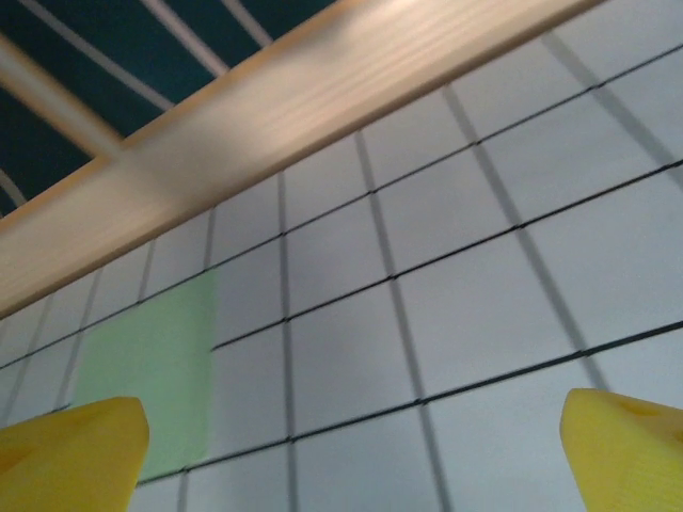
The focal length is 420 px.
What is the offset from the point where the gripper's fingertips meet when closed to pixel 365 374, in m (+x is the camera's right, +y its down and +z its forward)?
(0.015, 0.047, 0.207)

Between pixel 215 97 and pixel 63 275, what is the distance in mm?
378

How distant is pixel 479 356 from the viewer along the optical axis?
0.268m

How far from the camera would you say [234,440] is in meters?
0.323

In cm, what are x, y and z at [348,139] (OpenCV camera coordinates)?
(0.8, -13.2, 45.7)

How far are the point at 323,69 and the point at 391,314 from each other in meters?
0.269

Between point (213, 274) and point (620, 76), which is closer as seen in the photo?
point (620, 76)

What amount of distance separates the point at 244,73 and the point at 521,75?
0.267 metres

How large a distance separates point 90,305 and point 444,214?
0.461 m

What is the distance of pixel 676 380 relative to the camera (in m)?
0.213

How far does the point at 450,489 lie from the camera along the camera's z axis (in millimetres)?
236

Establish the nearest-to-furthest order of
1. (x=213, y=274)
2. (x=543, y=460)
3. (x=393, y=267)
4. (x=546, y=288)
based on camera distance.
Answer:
(x=543, y=460) → (x=546, y=288) → (x=393, y=267) → (x=213, y=274)

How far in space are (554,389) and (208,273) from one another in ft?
1.127

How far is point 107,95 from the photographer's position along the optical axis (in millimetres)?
428

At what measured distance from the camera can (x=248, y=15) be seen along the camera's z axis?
38.7cm

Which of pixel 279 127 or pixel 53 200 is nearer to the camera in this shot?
pixel 279 127

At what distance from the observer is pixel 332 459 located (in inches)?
10.95

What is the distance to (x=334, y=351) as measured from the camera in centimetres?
32.2

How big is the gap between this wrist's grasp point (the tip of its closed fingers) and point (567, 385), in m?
0.193

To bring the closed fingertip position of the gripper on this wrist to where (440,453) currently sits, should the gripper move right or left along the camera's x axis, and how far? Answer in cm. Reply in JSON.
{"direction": "right", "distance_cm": 5.7}

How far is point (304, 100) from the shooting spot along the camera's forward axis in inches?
17.88

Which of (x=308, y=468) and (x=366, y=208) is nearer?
(x=308, y=468)

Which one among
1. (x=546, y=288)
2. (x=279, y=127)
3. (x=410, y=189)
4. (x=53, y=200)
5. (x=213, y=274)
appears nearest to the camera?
(x=546, y=288)

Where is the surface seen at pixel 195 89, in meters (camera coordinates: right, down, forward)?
(-0.150, -0.177, 0.433)

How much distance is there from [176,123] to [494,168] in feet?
1.097

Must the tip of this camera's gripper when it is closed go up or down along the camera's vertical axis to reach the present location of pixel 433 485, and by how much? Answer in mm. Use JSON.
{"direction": "down", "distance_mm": 95}

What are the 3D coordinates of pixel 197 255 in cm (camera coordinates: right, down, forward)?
(-16.3, -0.6, 47.9)
